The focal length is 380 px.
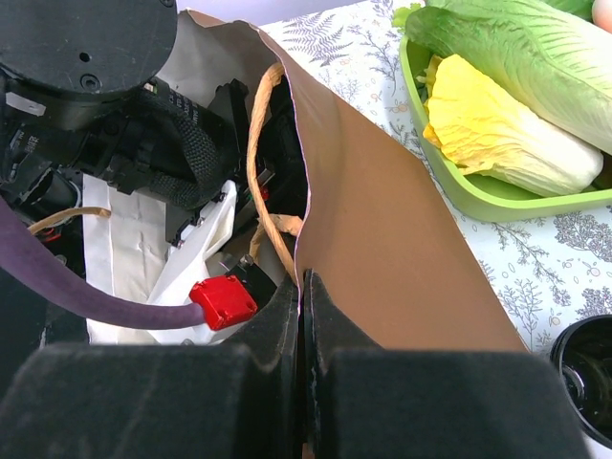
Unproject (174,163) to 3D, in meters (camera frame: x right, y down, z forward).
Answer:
(-0.063, -0.034, 0.178)

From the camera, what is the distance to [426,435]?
0.029 metres

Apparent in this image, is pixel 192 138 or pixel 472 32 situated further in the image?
pixel 472 32

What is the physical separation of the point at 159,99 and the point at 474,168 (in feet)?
1.008

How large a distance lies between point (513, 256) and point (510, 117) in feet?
0.480

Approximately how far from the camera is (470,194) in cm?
35.0

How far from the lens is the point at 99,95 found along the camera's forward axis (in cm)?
9.9

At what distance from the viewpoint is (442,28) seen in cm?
36.9

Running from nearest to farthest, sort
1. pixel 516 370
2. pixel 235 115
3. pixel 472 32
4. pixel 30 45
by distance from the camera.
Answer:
pixel 516 370
pixel 30 45
pixel 235 115
pixel 472 32

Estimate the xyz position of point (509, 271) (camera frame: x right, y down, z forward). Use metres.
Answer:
(0.214, 0.039, 0.393)

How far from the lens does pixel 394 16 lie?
45.7 cm

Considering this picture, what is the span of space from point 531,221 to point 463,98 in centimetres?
17.4

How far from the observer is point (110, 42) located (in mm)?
98

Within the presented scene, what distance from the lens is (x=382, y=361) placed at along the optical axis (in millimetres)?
33

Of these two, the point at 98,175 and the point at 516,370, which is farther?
the point at 98,175

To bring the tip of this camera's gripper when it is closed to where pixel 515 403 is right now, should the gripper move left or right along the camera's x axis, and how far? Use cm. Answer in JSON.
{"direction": "right", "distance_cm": 1.9}

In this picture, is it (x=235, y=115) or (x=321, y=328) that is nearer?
(x=321, y=328)

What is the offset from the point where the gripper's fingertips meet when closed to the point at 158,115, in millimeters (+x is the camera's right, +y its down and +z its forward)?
(-67, -74, 23)

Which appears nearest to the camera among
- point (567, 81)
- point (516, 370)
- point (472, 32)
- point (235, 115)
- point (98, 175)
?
point (516, 370)

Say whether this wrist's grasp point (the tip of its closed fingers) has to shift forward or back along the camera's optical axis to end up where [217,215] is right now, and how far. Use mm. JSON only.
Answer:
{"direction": "forward", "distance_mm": 25}

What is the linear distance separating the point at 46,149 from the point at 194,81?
0.090m

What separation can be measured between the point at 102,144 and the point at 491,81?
340 mm

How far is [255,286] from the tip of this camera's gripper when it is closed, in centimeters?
2.0

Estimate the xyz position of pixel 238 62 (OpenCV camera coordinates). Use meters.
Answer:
(-0.037, -0.092, 0.202)

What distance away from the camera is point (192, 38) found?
19.5 centimetres

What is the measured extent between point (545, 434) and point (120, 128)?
0.179 metres

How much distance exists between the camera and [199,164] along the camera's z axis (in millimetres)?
180
